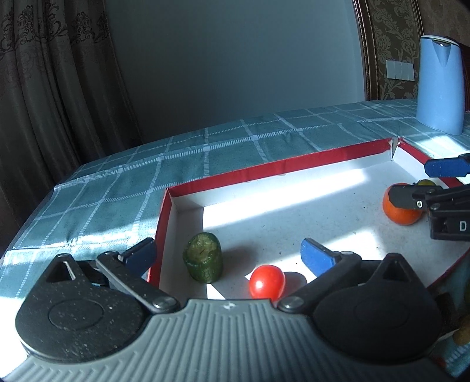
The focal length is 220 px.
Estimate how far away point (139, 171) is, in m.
0.388
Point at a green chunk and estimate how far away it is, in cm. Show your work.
Location: (203, 257)
Endpoints: (183, 262), (222, 254)
Size in pixels = √((222 − 183)² + (262 − 254)²) = 40 px
Actual size ≈ 3.0 cm
Depth = focal length × actual size ÷ size in pixels = 220 × 3.0 ÷ 40 = 16.5 cm
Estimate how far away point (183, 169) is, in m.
0.361
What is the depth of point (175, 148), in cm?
46.1
